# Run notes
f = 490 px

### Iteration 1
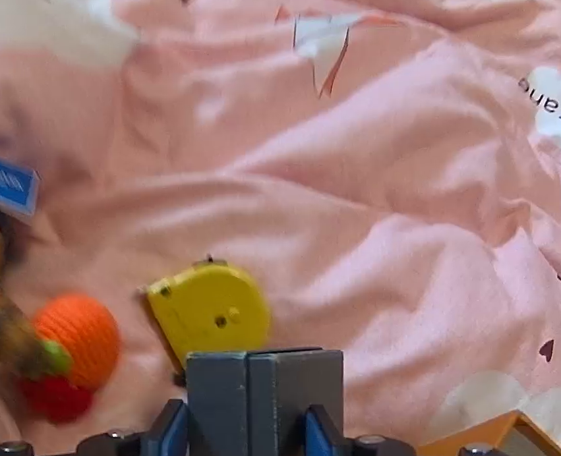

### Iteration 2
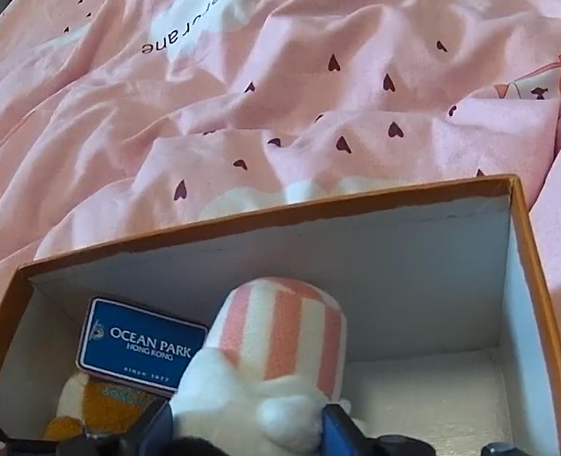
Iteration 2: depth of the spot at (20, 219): 14.0 inches
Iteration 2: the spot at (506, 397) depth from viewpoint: 7.7 inches
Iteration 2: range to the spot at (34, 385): 7.9 inches
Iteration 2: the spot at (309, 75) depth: 15.3 inches
